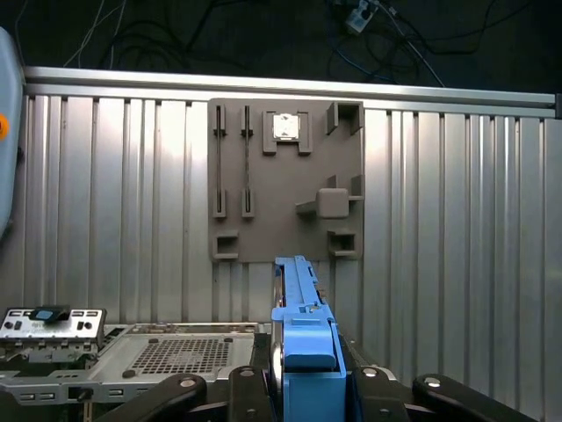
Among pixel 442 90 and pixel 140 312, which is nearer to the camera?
pixel 140 312

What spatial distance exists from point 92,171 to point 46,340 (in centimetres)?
22.1

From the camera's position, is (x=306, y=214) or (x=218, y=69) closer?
(x=306, y=214)

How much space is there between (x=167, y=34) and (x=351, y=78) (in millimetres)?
717

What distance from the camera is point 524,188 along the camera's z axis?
0.508 m

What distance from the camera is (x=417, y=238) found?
19.34 inches

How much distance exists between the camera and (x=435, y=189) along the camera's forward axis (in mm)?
496

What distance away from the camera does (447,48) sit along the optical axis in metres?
1.384

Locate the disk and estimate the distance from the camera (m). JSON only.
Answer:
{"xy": [303, 343], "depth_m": 0.111}

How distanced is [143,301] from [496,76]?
5.174ft

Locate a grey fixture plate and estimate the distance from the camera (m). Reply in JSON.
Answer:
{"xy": [285, 175], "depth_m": 0.468}

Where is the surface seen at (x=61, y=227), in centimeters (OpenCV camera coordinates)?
(-28.5, 1.6, 44.7)

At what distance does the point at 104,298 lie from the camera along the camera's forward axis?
45.0 centimetres

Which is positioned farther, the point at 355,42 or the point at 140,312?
the point at 355,42

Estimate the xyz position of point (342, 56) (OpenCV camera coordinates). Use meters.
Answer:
(0.237, -0.614, 1.343)

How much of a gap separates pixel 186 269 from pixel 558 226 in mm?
543

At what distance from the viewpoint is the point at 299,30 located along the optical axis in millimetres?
1328

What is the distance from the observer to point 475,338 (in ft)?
1.625

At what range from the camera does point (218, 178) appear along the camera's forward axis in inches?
17.89
